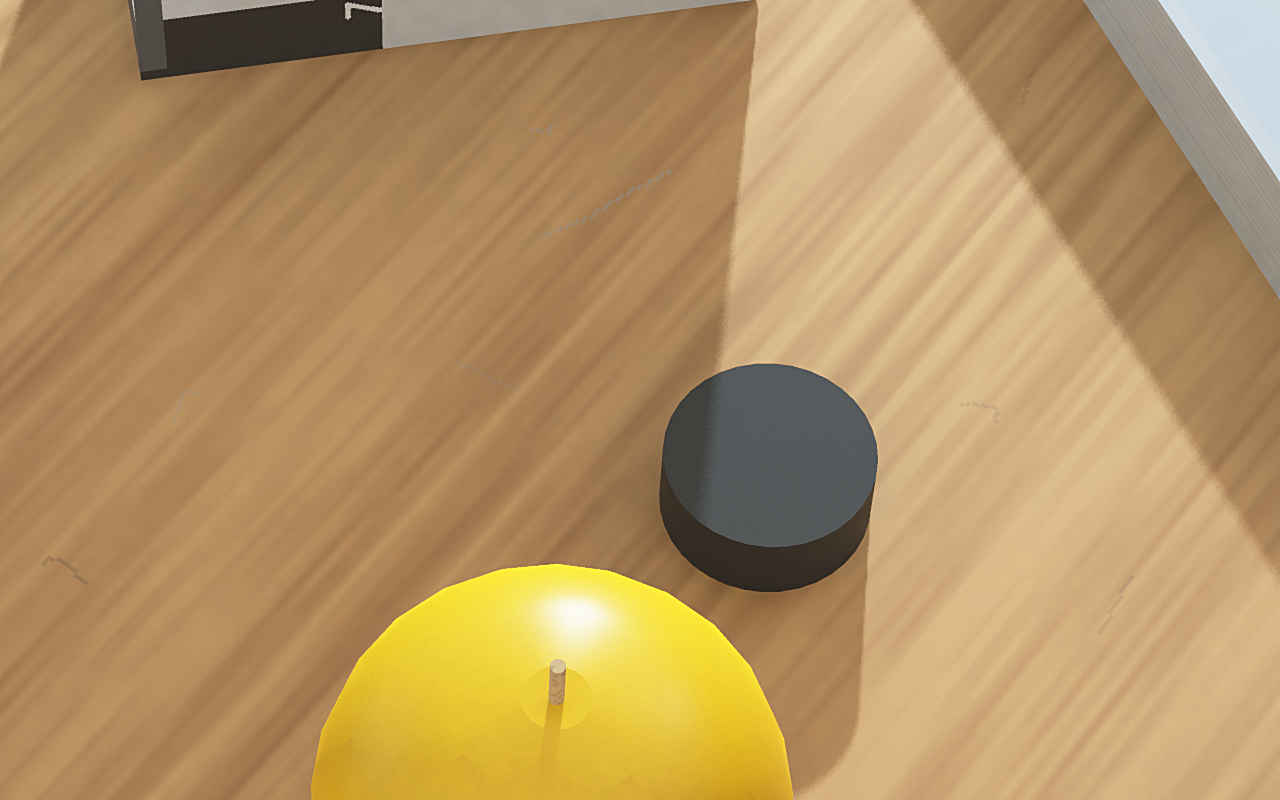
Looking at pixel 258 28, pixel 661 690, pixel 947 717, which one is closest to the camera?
pixel 661 690

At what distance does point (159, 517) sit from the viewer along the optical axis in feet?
2.629

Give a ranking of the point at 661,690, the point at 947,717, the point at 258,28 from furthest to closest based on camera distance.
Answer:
1. the point at 258,28
2. the point at 947,717
3. the point at 661,690

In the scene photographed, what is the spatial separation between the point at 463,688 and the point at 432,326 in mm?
132

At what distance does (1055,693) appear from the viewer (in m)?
0.789

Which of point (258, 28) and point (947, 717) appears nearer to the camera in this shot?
point (947, 717)

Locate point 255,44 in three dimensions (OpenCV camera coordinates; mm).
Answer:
(-71, -66, 848)

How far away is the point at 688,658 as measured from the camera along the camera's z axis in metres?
0.716

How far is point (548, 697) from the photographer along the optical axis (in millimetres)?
704

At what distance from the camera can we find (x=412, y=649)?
2.351ft

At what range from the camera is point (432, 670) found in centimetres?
71.1

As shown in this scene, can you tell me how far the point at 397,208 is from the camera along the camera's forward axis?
0.838 m

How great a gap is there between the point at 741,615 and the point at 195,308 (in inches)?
4.56

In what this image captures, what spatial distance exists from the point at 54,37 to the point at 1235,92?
22.0cm

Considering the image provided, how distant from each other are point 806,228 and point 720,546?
7.8 cm

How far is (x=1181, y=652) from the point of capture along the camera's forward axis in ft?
2.606

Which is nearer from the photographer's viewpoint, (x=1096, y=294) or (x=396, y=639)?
(x=396, y=639)

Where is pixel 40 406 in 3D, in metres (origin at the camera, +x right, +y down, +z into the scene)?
(-0.107, 0.001, 0.812)

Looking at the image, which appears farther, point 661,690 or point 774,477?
point 774,477

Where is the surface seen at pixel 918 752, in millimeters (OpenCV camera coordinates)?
(48, 60, 782)

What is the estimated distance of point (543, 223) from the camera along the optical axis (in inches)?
32.97

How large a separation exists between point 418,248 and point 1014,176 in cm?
11.2

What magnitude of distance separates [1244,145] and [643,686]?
183 millimetres
